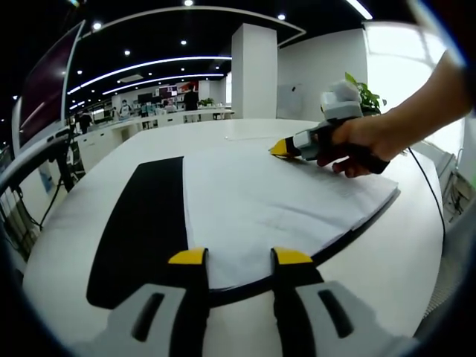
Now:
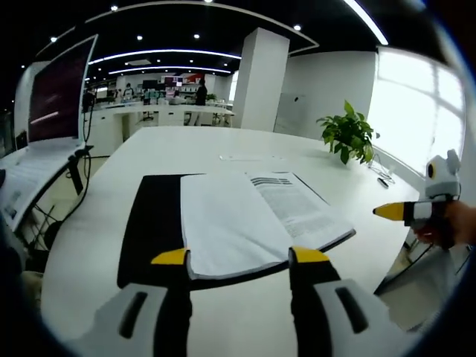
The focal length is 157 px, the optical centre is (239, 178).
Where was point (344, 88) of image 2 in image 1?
[339, 69]
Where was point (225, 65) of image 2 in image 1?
[217, 68]
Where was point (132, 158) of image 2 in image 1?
[127, 155]
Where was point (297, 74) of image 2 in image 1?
[290, 64]
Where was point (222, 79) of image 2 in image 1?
[217, 83]
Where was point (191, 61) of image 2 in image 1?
[182, 69]
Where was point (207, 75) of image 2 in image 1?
[201, 81]
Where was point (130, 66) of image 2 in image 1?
[123, 84]
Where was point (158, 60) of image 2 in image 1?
[150, 73]
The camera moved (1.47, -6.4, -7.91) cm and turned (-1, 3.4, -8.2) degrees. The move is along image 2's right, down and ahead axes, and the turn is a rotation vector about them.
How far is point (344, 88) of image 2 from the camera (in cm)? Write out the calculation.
In image 1: (339, 69)
Lens distortion: too large to triangulate
Depth ≈ 198.4 cm
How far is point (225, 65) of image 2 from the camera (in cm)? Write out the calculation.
In image 1: (217, 68)
Lens distortion: too large to triangulate
Depth ≈ 535.0 cm
